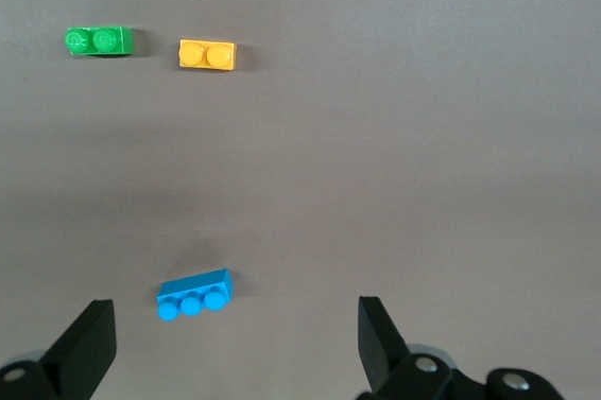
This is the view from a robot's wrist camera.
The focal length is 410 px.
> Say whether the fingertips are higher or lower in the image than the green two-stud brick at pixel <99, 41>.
Lower
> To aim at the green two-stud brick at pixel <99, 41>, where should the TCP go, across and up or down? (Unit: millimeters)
Left 174 mm, then up 156 mm
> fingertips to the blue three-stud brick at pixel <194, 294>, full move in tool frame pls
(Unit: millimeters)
Left 83 mm, then down 164 mm, then forward 370 mm
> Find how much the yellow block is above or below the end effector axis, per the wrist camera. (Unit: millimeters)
Up 143 mm
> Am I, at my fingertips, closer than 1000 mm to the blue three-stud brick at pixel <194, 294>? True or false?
True
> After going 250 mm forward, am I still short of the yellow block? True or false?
True
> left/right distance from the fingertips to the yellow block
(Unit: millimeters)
Left 55 mm
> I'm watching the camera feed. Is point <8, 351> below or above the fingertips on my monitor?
Below
